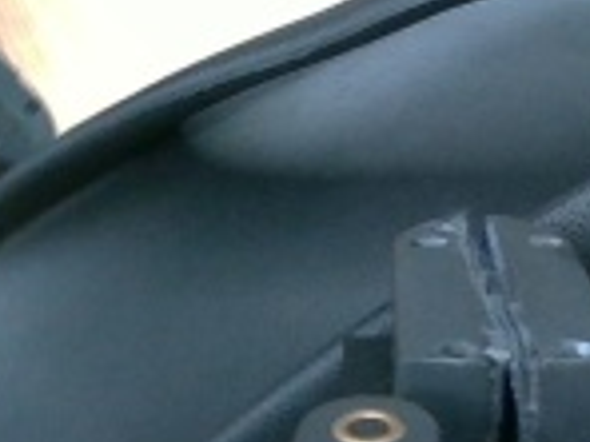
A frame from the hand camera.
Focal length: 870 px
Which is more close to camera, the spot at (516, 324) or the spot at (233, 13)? spot at (516, 324)
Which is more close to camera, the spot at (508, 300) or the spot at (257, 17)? spot at (508, 300)
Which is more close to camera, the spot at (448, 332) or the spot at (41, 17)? spot at (448, 332)
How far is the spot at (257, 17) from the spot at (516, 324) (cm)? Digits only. 16.6
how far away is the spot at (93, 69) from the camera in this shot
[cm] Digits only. 24.3
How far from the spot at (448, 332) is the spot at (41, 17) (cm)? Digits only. 21.3
